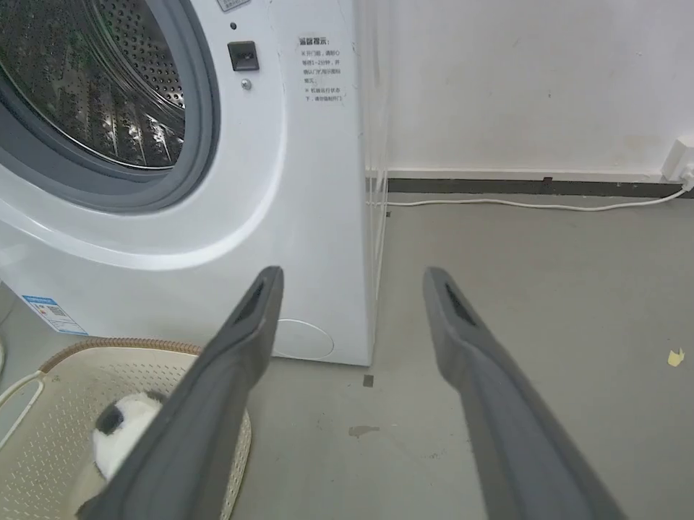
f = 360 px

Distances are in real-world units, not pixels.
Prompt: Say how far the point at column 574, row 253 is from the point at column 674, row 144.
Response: The 3D distance between the point at column 574, row 253 and the point at column 674, row 144 comes to 35 cm.

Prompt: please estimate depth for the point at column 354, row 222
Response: The depth of the point at column 354, row 222 is 36 cm.

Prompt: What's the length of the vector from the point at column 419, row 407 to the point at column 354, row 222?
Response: The distance separating the point at column 419, row 407 and the point at column 354, row 222 is roughly 34 cm.

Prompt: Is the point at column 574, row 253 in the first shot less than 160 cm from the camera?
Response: yes

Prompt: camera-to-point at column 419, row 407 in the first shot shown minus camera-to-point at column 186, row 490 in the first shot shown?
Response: The distance from the camera to the point at column 419, row 407 in the first shot shown minus the distance to the point at column 186, row 490 in the first shot shown comes out to 49 cm.

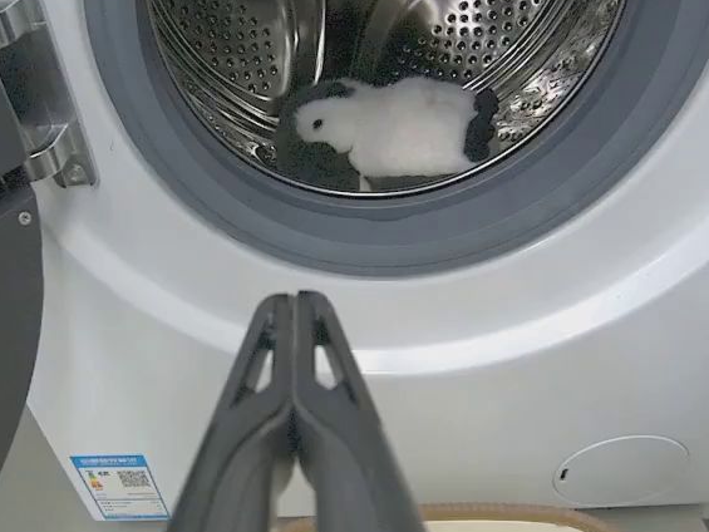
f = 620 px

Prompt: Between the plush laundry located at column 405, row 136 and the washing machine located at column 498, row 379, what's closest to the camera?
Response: In the comparison between the plush laundry located at column 405, row 136 and the washing machine located at column 498, row 379, the closer to the camera is the washing machine.

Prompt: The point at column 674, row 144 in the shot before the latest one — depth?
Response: The depth of the point at column 674, row 144 in the shot before the latest one is 76 cm.

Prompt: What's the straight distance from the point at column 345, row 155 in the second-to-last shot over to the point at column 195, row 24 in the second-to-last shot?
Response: The distance separating the point at column 345, row 155 in the second-to-last shot and the point at column 195, row 24 in the second-to-last shot is roughly 16 cm.

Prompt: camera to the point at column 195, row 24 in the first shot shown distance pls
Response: From the lens, the point at column 195, row 24 in the first shot shown is about 28 cm away.

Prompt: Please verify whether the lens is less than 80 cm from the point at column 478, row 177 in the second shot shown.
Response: yes

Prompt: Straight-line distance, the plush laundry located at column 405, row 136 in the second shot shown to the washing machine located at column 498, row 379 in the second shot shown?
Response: The estimated distance from the washing machine located at column 498, row 379 in the second shot shown to the plush laundry located at column 405, row 136 in the second shot shown is 23 cm.

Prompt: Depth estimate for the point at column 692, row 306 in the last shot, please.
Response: Relative to the camera, the point at column 692, row 306 in the last shot sits at a depth of 43 cm.

